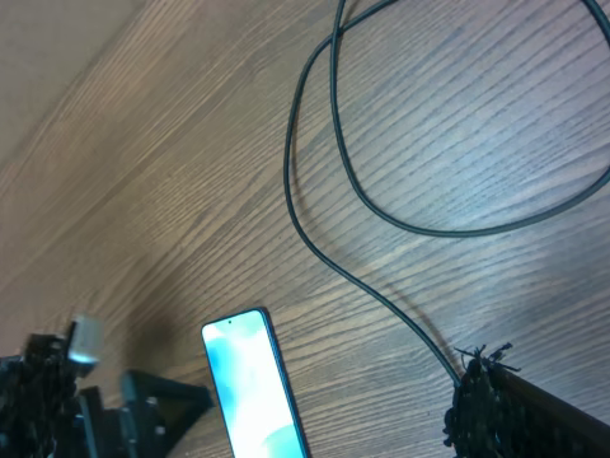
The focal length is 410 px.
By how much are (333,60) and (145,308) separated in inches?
12.28

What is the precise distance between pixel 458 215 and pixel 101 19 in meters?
0.432

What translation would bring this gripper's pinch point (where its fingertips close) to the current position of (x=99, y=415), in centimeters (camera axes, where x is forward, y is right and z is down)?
(17.3, -13.0, 9.3)

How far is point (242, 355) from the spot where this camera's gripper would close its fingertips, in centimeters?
29.1

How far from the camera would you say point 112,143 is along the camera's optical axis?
46.3 cm

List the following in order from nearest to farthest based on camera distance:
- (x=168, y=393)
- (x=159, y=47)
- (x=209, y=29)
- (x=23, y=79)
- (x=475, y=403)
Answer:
(x=475, y=403), (x=168, y=393), (x=209, y=29), (x=159, y=47), (x=23, y=79)

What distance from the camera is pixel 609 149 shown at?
27.3cm

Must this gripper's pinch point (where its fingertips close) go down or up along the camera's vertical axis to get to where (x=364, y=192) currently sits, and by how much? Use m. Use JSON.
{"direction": "up", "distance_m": 0.063}

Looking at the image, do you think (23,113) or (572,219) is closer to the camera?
(572,219)

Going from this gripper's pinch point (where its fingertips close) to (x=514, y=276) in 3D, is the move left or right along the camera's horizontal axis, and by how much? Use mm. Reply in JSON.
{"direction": "right", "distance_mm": 150}

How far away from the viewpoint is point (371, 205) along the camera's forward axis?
0.331 meters

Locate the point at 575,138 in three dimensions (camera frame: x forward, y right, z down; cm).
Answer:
(28.1, 17.2, -5.8)

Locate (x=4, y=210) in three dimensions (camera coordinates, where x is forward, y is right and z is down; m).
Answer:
(0.557, -0.439, -0.027)

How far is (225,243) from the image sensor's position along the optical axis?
1.284ft

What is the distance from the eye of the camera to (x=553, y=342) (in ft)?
0.926

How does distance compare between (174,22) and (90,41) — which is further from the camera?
(90,41)

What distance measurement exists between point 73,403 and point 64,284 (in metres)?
0.255

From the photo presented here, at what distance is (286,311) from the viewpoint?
1.188 ft

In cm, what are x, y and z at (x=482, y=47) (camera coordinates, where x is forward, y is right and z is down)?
(30.5, 12.5, -12.9)

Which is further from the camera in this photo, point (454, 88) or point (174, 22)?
point (174, 22)

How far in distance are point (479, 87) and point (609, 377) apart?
0.668 ft

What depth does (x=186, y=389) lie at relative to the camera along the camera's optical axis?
0.319 metres

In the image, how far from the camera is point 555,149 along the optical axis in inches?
11.21

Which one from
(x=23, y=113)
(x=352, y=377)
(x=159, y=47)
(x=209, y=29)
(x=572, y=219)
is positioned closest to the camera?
(x=572, y=219)

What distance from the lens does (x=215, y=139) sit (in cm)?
40.0

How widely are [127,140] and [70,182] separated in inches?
4.38
